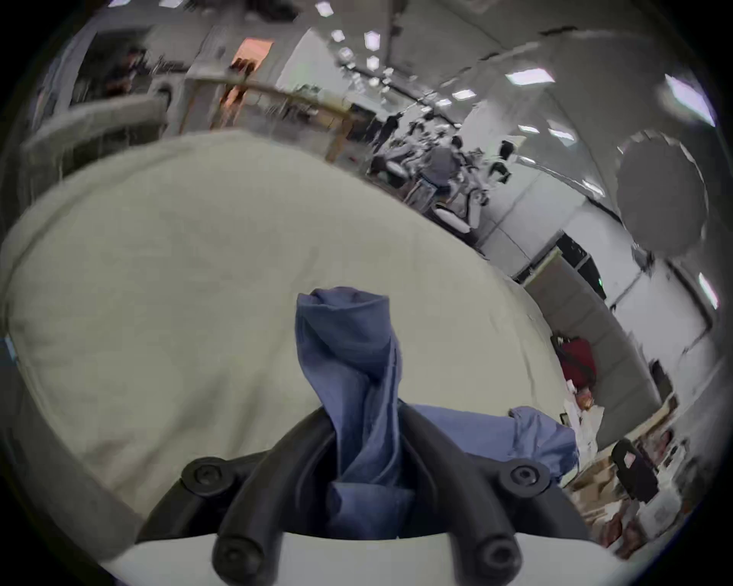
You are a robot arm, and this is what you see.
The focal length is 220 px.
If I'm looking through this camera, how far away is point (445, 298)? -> It's 507 millimetres away.
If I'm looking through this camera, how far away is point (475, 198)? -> It's 2244 millimetres away.
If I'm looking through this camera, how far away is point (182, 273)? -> It's 208 millimetres away.
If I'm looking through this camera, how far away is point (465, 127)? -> It's 4122 millimetres away.
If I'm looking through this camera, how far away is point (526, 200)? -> It's 2537 millimetres away.
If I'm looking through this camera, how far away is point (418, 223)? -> It's 874 millimetres away.
